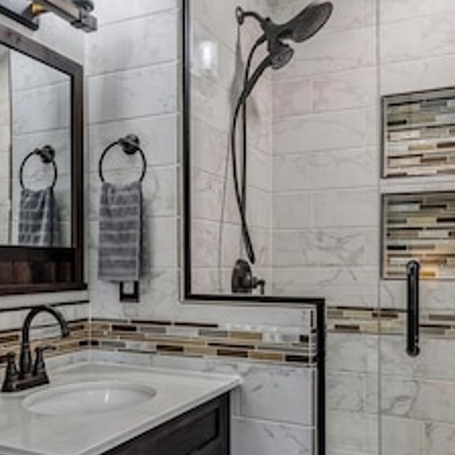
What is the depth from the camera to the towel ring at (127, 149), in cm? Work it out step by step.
Opposite edges: (97, 163), (148, 163)
True span across the line of sight ~ 17.1 cm
Span in pixels = 148 - 97 = 51 px
Focal length ~ 570 px
Distance from the camera = focal length * true span / span in pixels = 570 * 17.1 / 51 = 191.1 cm
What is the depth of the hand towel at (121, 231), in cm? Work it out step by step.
Opposite edges: (122, 183), (121, 282)
True span across the line of sight ~ 32.9 cm
Span in pixels = sqrt((122 - 121)**2 + (282 - 183)**2) = 99 px
Distance from the camera = focal length * true span / span in pixels = 570 * 32.9 / 99 = 189.4 cm
